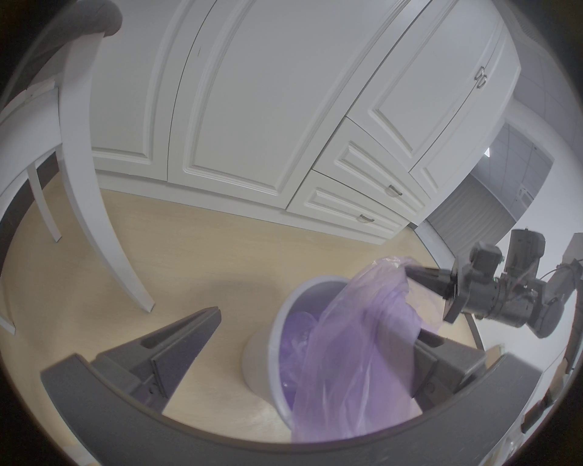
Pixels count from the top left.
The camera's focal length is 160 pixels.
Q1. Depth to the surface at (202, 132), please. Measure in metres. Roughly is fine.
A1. 0.31 metres

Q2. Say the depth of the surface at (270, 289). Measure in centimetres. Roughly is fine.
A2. 43 centimetres

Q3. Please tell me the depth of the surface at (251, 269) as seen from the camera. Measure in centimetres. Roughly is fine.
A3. 45 centimetres

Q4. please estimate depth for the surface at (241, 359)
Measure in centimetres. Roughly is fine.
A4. 27 centimetres

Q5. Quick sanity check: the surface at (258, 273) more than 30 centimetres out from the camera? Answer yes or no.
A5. yes

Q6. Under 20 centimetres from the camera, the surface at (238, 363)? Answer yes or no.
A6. no

